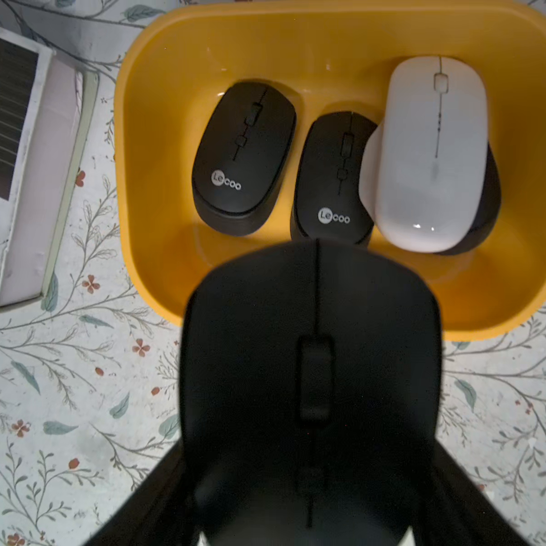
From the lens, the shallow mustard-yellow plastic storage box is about 187 millimeters away.
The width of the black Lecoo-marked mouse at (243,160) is 58 millimeters.
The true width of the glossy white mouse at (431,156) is 58 millimeters.
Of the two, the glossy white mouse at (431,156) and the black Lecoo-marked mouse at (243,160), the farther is the black Lecoo-marked mouse.
